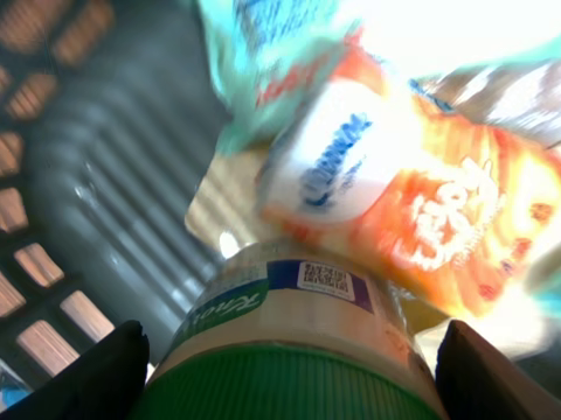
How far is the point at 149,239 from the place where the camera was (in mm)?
183

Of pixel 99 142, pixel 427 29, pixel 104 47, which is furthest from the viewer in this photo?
pixel 99 142

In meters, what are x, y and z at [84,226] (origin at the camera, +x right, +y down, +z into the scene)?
(-0.096, 0.008, 0.183)

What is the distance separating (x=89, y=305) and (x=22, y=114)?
0.287ft

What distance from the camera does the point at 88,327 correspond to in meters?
0.17

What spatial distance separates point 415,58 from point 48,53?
124mm

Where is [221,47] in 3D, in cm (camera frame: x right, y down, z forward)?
(-2.1, -5.8, 13.4)

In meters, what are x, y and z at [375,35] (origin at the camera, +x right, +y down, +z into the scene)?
(0.027, -0.051, 0.110)

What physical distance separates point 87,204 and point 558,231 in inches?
7.87

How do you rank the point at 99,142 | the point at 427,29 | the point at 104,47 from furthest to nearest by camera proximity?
the point at 99,142
the point at 104,47
the point at 427,29

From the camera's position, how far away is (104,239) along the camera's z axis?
7.30 inches

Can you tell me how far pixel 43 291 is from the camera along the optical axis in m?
0.16

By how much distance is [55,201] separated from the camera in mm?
177

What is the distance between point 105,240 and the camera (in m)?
0.18

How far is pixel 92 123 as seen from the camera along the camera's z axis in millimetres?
168

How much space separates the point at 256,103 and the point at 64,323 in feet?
0.41

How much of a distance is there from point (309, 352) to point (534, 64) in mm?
111

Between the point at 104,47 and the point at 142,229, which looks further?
the point at 142,229

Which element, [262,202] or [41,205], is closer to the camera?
[262,202]

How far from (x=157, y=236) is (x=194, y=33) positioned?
0.09m

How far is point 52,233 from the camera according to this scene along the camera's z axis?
0.18m

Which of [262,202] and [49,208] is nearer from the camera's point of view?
[262,202]

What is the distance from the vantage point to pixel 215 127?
0.16 meters
